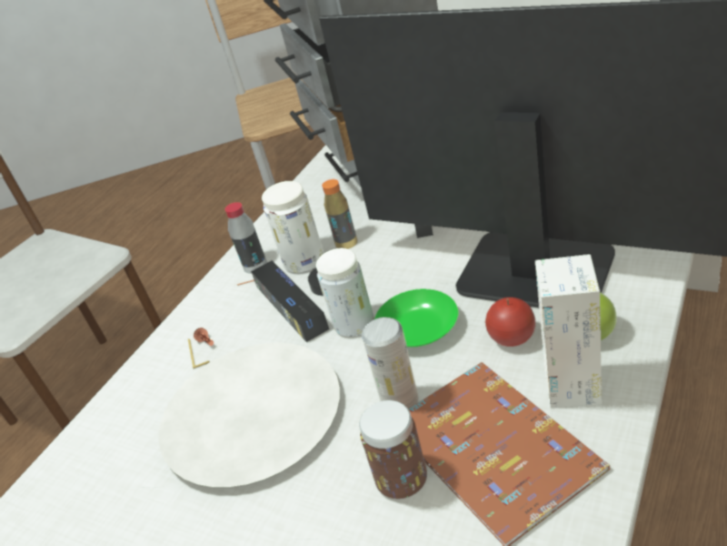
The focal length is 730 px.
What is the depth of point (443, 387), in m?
0.995
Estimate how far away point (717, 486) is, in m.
1.618
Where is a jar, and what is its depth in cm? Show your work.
Pixel: (293, 227)
Edges: (278, 183), (307, 270)
Size in the image = sqrt((307 - 278)**2 + (270 - 183)**2) = 92 px
Physical size ~ 15.9 cm
Distance from the camera = focal length * physical size / size in the image = 730 * 15.9 / 92 = 126.2 cm
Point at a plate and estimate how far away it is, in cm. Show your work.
Pixel: (248, 414)
Edges: (163, 457), (333, 372)
Size in the image = sqrt((333 - 163)**2 + (457 - 372)**2) = 190 px
Physical size ~ 25.9 cm
Distance from the camera = focal length * physical size / size in the image = 730 * 25.9 / 190 = 99.5 cm
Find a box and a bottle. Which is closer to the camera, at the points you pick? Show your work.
Box: pixel (571, 330), depth ~ 85.6 cm
Bottle: pixel (244, 237), depth ~ 127.3 cm
Depths: 85.6 < 127.3
Closer to the camera: box
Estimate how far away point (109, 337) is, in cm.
252.2
